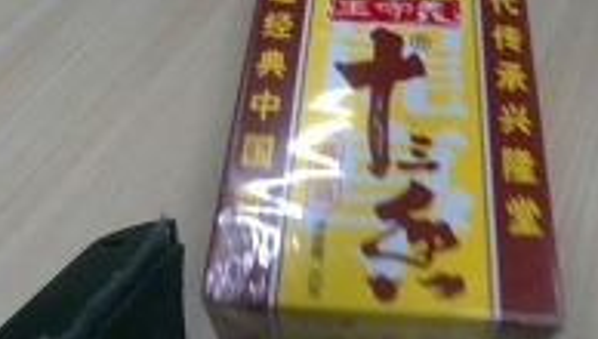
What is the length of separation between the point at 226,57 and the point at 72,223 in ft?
0.182

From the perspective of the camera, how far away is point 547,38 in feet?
0.560

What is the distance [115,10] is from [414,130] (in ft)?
0.316

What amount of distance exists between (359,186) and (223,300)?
32 millimetres

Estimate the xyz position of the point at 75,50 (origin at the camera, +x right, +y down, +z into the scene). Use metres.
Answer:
(-0.055, -0.029, 0.174)

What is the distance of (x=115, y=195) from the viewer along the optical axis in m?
0.149

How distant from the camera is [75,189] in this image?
150mm

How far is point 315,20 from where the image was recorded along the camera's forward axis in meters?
0.141

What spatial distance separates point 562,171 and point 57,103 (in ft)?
0.387

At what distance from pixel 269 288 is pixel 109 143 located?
0.067 metres

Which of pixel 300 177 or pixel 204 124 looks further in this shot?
pixel 204 124

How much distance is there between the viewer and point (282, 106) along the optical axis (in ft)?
0.421

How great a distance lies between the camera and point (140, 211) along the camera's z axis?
14.6cm

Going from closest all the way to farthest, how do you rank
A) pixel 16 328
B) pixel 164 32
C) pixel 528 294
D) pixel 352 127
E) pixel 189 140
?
pixel 16 328, pixel 528 294, pixel 352 127, pixel 189 140, pixel 164 32

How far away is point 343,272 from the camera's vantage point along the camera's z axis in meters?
0.107

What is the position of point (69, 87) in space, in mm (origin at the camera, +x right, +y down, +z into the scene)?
(-54, -19, 167)

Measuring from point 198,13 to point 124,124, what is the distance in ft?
0.127

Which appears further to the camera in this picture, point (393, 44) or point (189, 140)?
point (189, 140)

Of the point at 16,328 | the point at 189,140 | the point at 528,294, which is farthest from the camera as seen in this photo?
the point at 189,140

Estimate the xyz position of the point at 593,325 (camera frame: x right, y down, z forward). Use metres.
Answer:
(0.058, 0.031, 0.125)

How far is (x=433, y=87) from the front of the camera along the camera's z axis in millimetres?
129

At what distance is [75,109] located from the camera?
0.163m

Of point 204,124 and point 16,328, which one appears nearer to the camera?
point 16,328
